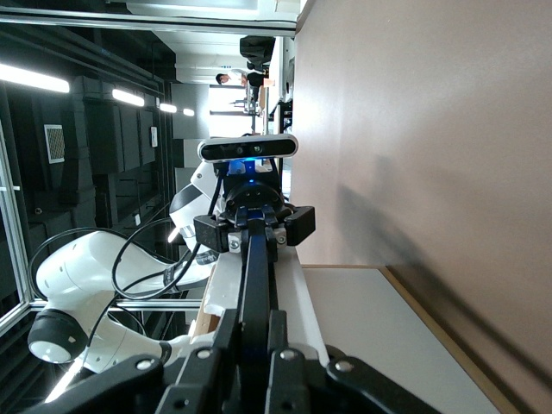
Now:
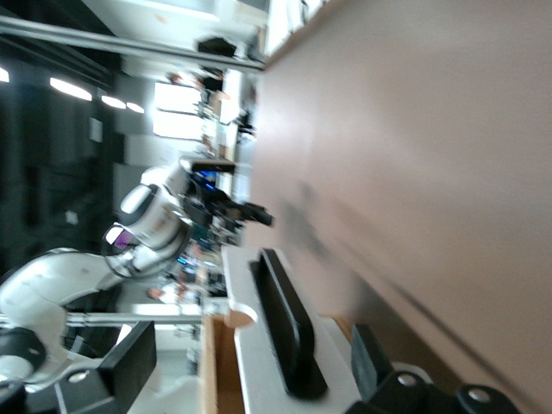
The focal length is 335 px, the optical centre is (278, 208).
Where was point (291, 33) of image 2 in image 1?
out of view
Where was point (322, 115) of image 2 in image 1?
[357, 32]
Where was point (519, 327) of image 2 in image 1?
out of view
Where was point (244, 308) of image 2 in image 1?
moved
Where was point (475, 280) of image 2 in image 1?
out of view
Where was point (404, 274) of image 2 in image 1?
[476, 168]
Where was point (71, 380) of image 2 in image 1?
on the gripper
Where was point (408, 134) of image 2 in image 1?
out of view
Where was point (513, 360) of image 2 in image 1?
out of view
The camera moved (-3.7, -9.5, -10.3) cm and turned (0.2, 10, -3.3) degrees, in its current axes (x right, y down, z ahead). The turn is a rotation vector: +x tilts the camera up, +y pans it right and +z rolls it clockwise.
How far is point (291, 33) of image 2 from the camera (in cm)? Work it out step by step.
Same point in image 1: out of view, so can't triangulate
Estimated depth ~ 92.8 cm
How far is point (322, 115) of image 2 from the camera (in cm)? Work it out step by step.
Same point in image 1: (357, 32)
Lens distortion: small
Without the rotation = (357, 32) rotated by (-0.2, -10, 3.3) degrees = (307, 41)
Disparity in y = 41 - 115 = -74 px
Pixels from centre = 41 - 208 = -167 px
Depth = (focal length * move down - pixels from centre * move ahead) / disparity = (335 * (-9.5) - (-167) * (-10.3)) / (-74) = (-3182.5 - 1720.1) / (-74) = -4902.6 / (-74) = 66.3 cm
